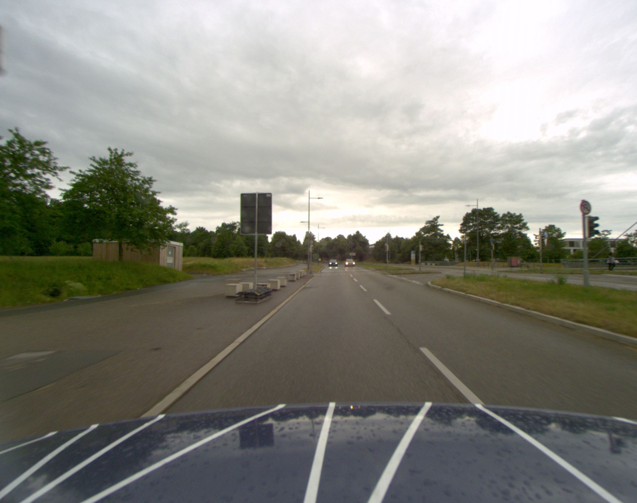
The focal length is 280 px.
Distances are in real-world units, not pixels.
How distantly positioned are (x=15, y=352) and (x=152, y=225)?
41.4ft

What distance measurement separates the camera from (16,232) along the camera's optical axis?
11.6 m

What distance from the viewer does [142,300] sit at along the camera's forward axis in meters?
11.6

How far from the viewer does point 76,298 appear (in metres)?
11.7

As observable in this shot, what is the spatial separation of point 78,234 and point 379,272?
26.1 meters

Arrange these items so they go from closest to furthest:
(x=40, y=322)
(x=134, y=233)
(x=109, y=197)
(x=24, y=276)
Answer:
(x=40, y=322), (x=24, y=276), (x=109, y=197), (x=134, y=233)

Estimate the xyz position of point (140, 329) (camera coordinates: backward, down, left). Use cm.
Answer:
(-687, 185, 415)

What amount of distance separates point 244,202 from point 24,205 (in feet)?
31.0

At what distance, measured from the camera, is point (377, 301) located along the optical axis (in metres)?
11.0

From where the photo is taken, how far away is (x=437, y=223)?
65.4 m

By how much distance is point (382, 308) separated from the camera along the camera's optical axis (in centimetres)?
951

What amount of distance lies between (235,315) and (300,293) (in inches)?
212

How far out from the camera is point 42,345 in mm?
5691

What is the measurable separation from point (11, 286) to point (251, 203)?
28.3ft

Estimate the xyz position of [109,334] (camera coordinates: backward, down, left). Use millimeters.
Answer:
(-6491, 1843, 4592)

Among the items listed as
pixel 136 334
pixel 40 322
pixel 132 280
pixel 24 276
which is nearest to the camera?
pixel 136 334

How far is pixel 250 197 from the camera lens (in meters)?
11.2

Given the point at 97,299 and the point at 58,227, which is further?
the point at 58,227

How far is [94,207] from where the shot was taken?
15.5 meters

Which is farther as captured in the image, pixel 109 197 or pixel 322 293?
pixel 109 197

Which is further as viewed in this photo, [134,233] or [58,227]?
[134,233]

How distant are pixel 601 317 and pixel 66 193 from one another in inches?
949

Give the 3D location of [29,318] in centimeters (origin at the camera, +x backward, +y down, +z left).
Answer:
(-823, 185, 793)
